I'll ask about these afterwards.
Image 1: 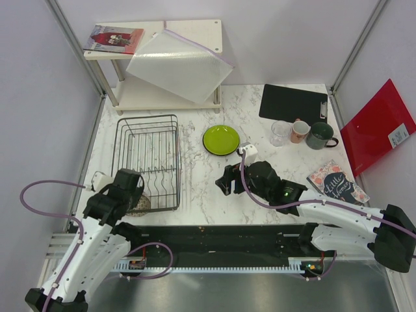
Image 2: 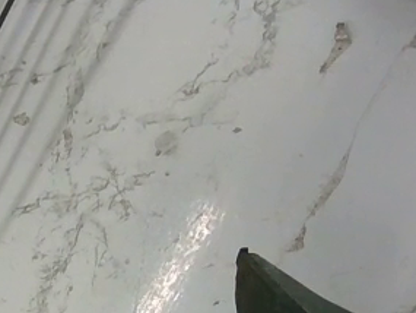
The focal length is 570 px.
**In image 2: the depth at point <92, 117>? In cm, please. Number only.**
31.6

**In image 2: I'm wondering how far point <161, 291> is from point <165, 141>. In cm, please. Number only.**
7.8

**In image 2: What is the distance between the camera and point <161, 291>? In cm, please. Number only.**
28.3

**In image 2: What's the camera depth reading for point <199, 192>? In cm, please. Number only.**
29.1

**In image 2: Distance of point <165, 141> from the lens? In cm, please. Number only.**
30.2

